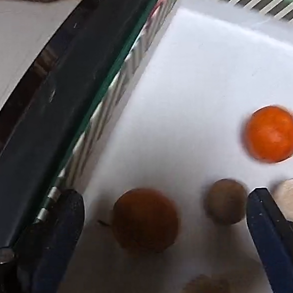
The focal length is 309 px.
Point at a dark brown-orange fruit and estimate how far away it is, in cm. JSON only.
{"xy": [146, 226], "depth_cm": 12.9}
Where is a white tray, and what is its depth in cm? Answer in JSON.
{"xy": [230, 46], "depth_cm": 22.2}
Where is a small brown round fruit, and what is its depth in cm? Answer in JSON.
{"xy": [226, 201], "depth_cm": 13.9}
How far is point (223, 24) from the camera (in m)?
0.23
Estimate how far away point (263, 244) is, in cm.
9.3
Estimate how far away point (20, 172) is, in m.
0.15
